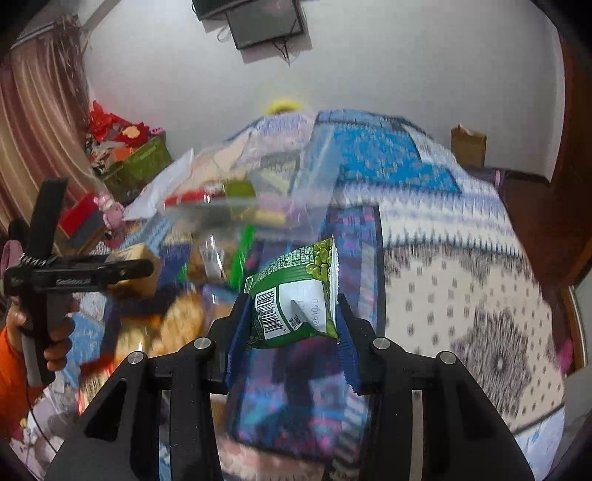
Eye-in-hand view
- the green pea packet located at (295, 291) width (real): 4 centimeters
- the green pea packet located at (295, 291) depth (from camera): 11 centimeters
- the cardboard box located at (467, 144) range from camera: 82 centimeters
